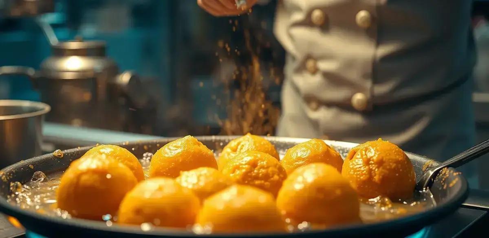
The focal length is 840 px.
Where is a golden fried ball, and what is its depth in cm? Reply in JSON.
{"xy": [240, 211], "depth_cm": 60.2}
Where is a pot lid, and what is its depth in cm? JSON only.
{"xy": [80, 48], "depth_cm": 120.6}
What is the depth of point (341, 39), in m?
1.024
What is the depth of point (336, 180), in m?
0.633
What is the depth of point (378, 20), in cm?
99.9
